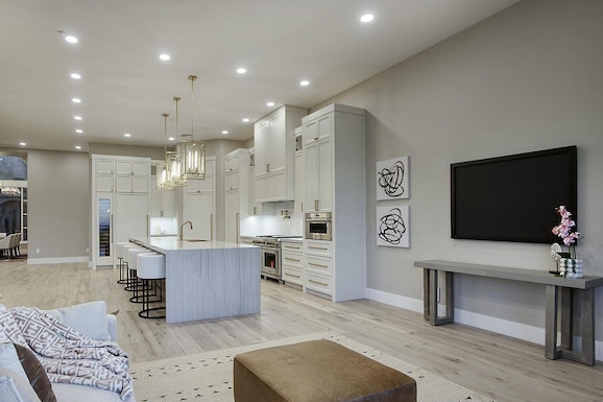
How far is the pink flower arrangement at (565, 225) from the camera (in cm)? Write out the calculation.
Opposite edges: (558, 206), (575, 245)
Actual size ≈ 35.2 cm
Size in the image = sqrt((575 - 558)^2 + (245 - 206)^2) = 43 px
Focal length ≈ 370 px
Distance = focal length * actual size / size in the image = 370 * 35.2 / 43 = 302.9 cm
